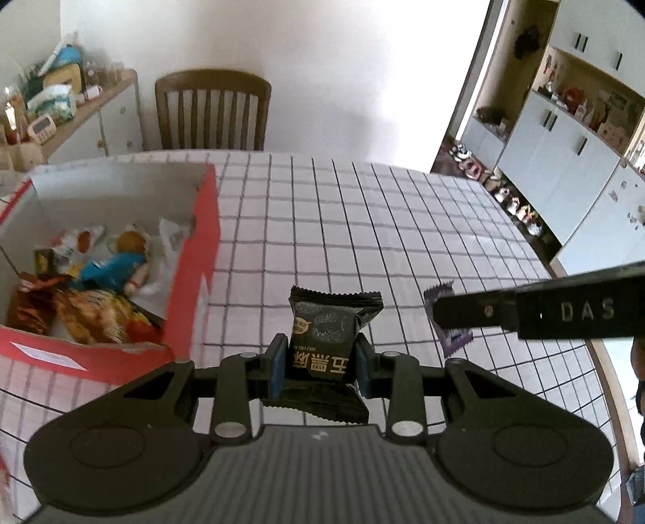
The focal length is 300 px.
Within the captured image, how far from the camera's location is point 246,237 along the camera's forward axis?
1.221ft

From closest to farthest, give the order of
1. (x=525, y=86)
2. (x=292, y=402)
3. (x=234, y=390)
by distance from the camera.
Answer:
(x=234, y=390) → (x=292, y=402) → (x=525, y=86)

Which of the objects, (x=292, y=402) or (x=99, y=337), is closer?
(x=292, y=402)

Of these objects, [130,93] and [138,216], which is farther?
[130,93]

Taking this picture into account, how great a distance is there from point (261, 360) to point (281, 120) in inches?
44.44

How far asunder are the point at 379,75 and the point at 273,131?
0.465 meters

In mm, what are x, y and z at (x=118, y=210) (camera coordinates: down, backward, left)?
(-72, -308, 248)

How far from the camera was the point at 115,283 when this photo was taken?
229 mm

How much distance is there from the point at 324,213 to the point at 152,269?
9.64 inches

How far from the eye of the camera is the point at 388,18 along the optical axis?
762 millimetres

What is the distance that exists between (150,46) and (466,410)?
3.988 ft

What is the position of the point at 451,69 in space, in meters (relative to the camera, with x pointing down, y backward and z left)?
(-0.790, -0.920, -0.526)

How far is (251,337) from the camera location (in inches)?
11.21

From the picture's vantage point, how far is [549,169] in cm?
162.2

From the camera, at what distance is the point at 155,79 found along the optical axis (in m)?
0.818

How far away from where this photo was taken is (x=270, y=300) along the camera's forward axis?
1.042 ft

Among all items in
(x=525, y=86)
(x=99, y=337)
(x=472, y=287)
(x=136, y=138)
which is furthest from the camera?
(x=525, y=86)

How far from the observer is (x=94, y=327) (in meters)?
0.189

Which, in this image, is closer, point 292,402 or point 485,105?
point 292,402

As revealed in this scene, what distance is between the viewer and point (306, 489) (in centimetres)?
4.3

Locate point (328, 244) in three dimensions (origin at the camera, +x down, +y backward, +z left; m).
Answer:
(-0.032, -0.387, -0.012)

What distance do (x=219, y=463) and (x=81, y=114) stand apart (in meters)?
0.925

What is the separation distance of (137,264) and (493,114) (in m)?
3.084
